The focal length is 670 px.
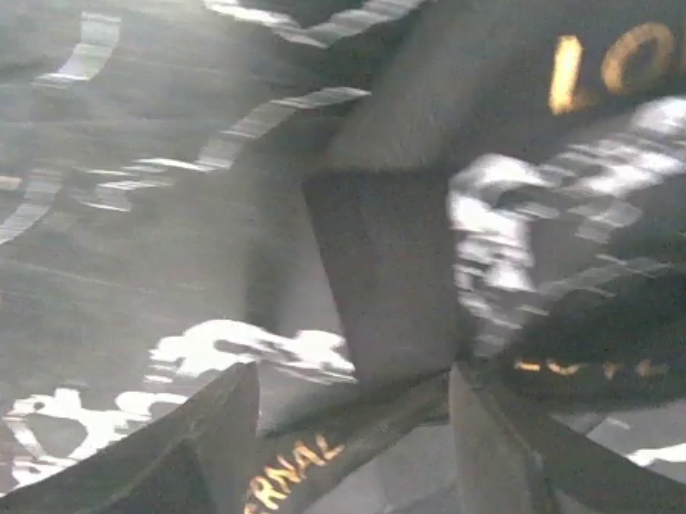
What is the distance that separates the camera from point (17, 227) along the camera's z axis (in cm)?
13.6

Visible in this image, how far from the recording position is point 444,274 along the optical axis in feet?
0.437

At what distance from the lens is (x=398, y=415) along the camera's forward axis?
0.519 feet

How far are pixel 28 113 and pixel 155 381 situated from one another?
7.4 centimetres

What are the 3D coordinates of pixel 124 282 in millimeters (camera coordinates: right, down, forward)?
(-47, 6, 144)

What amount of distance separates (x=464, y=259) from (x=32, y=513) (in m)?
0.090

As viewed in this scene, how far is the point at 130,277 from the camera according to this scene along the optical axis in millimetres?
143

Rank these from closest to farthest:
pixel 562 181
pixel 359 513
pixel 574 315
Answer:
pixel 562 181
pixel 574 315
pixel 359 513

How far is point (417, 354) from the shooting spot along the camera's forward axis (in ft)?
0.491

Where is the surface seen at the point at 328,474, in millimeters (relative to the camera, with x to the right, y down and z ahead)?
(-4, 57, 170)

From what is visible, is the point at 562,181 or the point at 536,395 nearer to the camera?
the point at 562,181

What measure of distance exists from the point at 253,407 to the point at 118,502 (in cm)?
6.8

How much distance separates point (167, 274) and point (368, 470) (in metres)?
0.084

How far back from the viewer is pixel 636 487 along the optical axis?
72 millimetres

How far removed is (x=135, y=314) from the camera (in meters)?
0.150

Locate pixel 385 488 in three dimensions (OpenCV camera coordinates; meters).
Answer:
(0.012, 0.068, 0.191)

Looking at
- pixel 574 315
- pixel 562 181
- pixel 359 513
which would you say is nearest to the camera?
pixel 562 181

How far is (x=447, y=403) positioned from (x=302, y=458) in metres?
0.041

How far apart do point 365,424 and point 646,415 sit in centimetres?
6.8

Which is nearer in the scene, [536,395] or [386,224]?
[386,224]

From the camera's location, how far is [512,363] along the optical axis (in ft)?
0.489

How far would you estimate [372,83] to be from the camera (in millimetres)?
109
